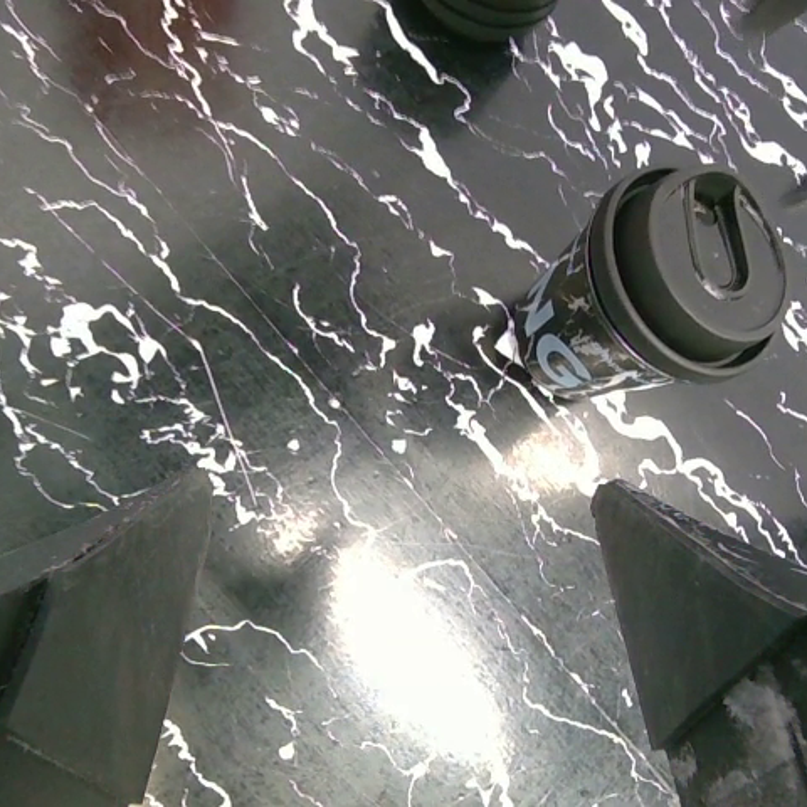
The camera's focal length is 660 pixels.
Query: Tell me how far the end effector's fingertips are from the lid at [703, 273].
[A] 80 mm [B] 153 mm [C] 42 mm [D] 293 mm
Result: [B]
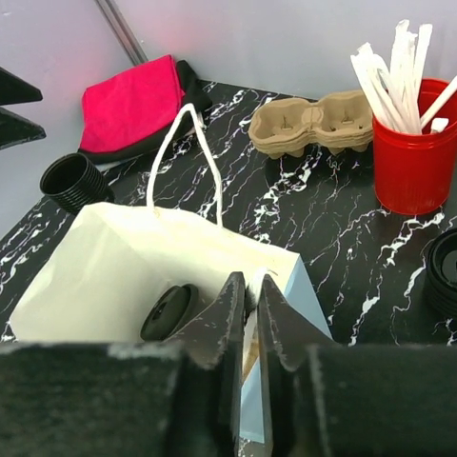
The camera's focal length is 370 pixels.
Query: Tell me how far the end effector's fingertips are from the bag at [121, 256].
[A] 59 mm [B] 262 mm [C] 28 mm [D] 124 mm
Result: [B]
